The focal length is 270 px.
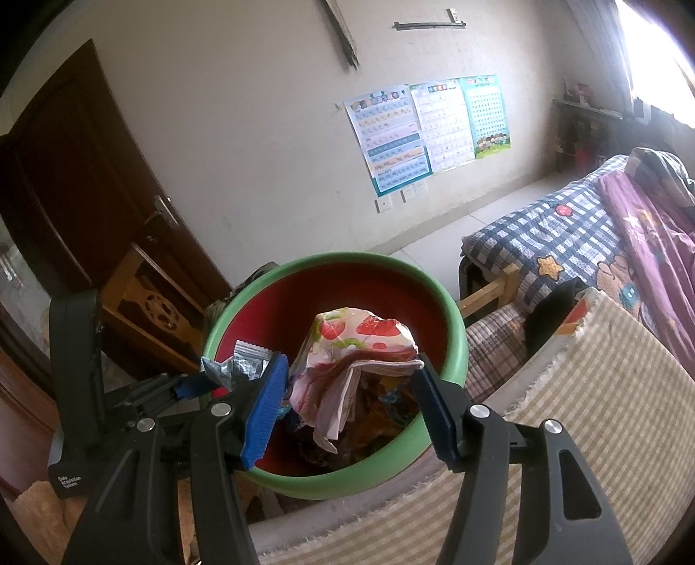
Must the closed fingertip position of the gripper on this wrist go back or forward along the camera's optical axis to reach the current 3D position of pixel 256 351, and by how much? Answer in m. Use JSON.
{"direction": "forward", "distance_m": 0.045}

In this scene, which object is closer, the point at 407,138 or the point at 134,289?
the point at 134,289

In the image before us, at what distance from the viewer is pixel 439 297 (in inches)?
8.02

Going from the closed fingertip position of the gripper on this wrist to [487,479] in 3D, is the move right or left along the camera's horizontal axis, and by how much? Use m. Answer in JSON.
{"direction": "right", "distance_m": 0.032}

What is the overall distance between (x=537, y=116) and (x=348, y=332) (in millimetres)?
2456

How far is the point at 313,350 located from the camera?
11.9 centimetres

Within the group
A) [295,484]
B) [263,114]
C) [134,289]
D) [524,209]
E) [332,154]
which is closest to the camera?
[295,484]

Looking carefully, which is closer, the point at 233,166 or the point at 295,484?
the point at 295,484

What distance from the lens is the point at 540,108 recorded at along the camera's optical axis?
1348 millimetres

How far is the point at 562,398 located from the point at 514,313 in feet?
1.842

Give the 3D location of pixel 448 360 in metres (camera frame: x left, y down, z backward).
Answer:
(-0.064, 0.043, -0.159)

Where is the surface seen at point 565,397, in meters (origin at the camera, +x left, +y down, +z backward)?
(-0.179, 0.086, -0.152)

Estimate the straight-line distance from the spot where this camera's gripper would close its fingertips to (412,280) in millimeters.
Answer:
134

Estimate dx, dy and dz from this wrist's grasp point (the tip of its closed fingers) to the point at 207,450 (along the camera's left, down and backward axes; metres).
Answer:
(0.038, 0.005, 0.075)

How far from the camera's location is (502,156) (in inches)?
60.14

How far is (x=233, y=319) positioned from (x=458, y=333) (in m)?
0.224

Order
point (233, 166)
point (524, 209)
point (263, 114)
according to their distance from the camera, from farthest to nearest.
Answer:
1. point (233, 166)
2. point (263, 114)
3. point (524, 209)

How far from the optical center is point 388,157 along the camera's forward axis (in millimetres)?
1325

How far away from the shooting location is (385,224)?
5.155 ft

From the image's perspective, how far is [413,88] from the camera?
1111 millimetres

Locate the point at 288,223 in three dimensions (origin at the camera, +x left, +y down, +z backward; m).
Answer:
(0.319, -0.372, -1.373)

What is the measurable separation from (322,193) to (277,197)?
23.9cm

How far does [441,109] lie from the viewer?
4.027ft

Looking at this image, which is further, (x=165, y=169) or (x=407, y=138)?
(x=407, y=138)

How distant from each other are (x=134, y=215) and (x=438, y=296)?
1.305m

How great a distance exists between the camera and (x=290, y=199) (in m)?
1.299

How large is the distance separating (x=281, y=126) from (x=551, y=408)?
1.353 metres
